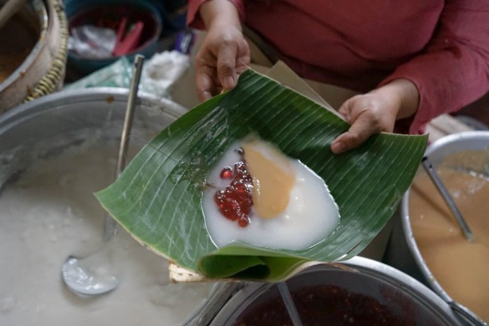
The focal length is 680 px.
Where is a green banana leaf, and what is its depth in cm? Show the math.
Position in the image: (284, 125)
Edge pixels: (98, 197), (419, 161)
Span in pixels = sqrt((419 - 98)^2 + (197 - 161)^2) = 323 px
True span ≈ 35.9 cm
Distance = focal length * true span / span in pixels = 680 * 35.9 / 323 = 75.6 cm
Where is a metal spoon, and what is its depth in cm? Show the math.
Position in the image: (93, 263)
Edge pixels: (86, 293), (143, 56)
Span in pixels = sqrt((143 - 86)^2 + (293 - 56)^2) = 244 px
True span ≈ 33.5 cm
Distance = focal length * true span / span in pixels = 680 * 33.5 / 244 = 93.4 cm
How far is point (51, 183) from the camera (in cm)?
101.3
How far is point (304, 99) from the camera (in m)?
0.801
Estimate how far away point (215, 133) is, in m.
0.785
